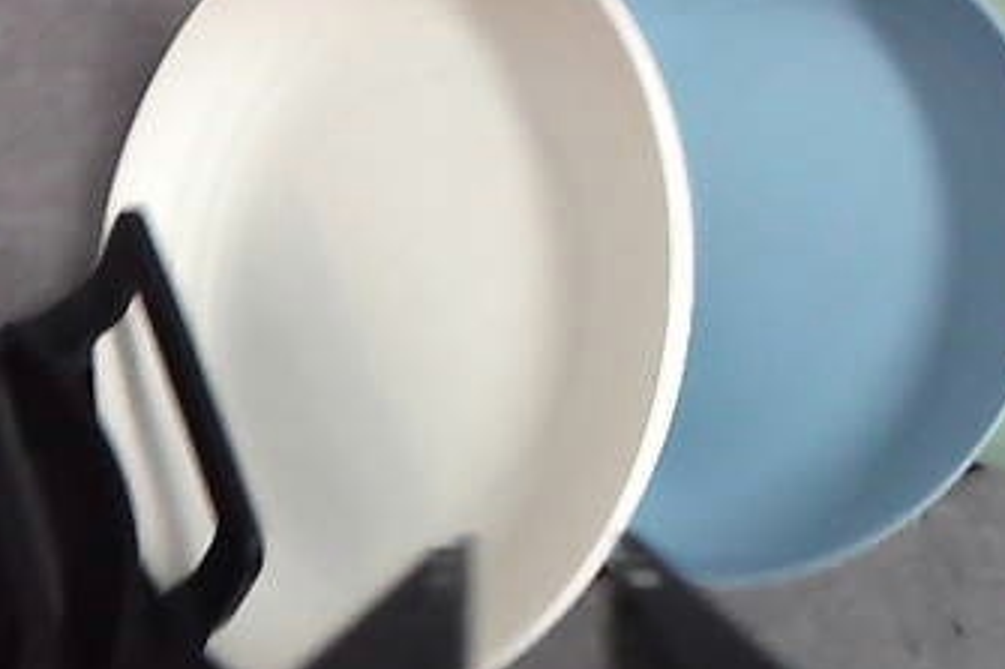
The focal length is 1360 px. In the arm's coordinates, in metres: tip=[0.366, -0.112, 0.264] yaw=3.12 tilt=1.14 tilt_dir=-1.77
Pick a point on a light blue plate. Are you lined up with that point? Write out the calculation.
Light blue plate: pixel (862, 115)
Where the gripper would land if lowered vertically: below the picture
Gap right in the picture: about 0.142 m
Gap up in the picture: about 0.249 m
Picture right, in the arm's axes = (cos(yaw), sin(yaw)) = (cos(3.12), sin(3.12)) = (-1.000, 0.022)
Picture up, in the arm's axes = (-sin(yaw), cos(yaw)) = (-0.022, -1.000)
Move = gap right * picture right + gap up * picture up = 0.142 * (-1.000, 0.022) + 0.249 * (-0.022, -1.000) = (-0.147, -0.246) m
Target = tip + move = (0.366, -0.112) + (-0.147, -0.246) = (0.219, -0.358) m
Distance to move = sqrt((-0.147)^2 + (-0.246)^2) = 0.287 m
Lined up (within 0.02 m)? 0.287 >= 0.02, so no
